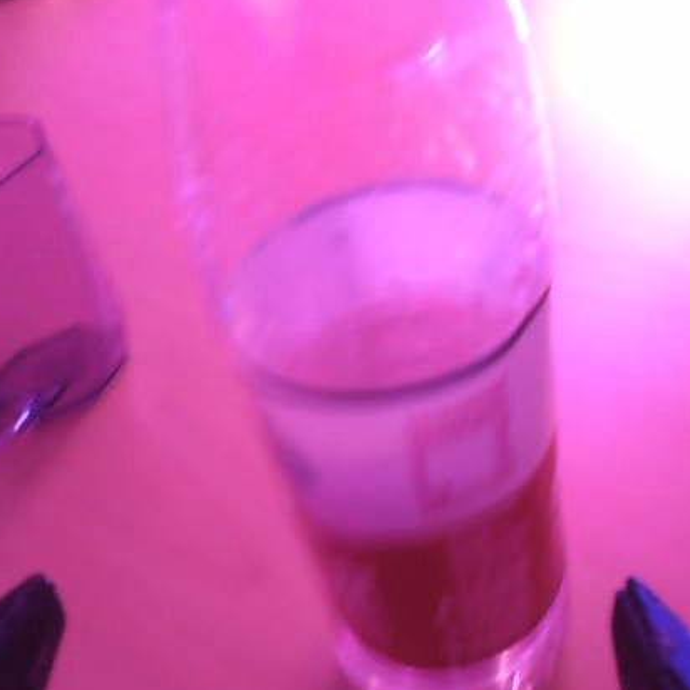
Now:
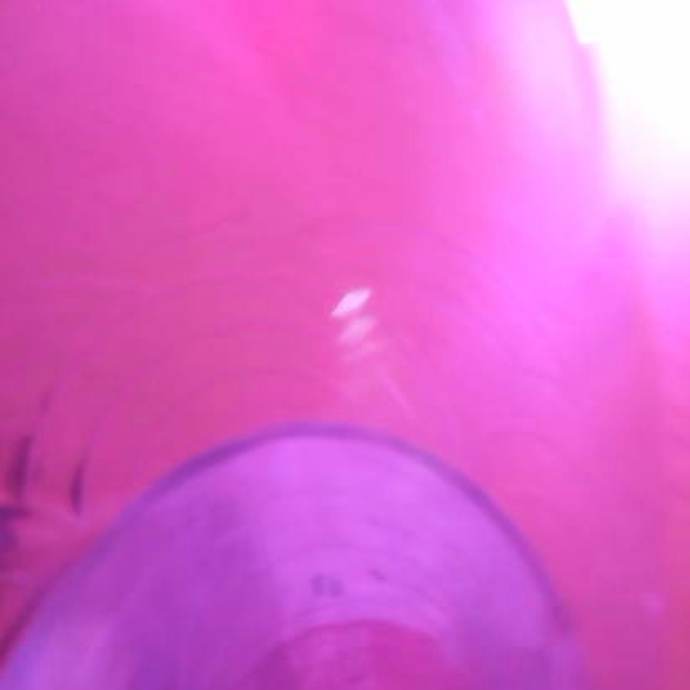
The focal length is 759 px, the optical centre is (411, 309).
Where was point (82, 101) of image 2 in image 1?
[145, 103]
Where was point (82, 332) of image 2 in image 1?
[160, 245]
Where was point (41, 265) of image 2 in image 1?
[126, 208]
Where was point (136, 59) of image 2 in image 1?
[184, 72]
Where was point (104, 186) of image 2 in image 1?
[168, 157]
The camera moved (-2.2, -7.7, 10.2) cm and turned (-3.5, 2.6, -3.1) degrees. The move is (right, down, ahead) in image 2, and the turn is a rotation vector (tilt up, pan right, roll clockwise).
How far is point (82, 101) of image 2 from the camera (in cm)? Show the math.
In image 1: (145, 103)
Lens distortion: small
Without the rotation = (145, 103) rotated by (3.5, -2.6, 3.1) degrees = (113, 33)
Parallax in y = 33 - 101 = -68 px
Pixels from centre = 33 - 309 = -276 px
Depth = (focal length * move down - pixels from centre * move ahead) / parallax = (759 * (-7.7) - (-276) * 10.2) / (-68) = (-5844.3 - (-2815.2)) / (-68) = -3029.1 / (-68) = 44.5 cm
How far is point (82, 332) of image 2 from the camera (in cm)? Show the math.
In image 1: (160, 245)
Lens distortion: small
Without the rotation = (160, 245) rotated by (3.5, -2.6, 3.1) degrees = (124, 182)
Parallax in y = 182 - 332 = -150 px
Pixels from centre = 182 - 309 = -127 px
Depth = (focal length * move down - pixels from centre * move ahead) / parallax = (759 * (-7.7) - (-127) * 10.2) / (-150) = (-5844.3 - (-1295.4)) / (-150) = -4548.9 / (-150) = 30.3 cm
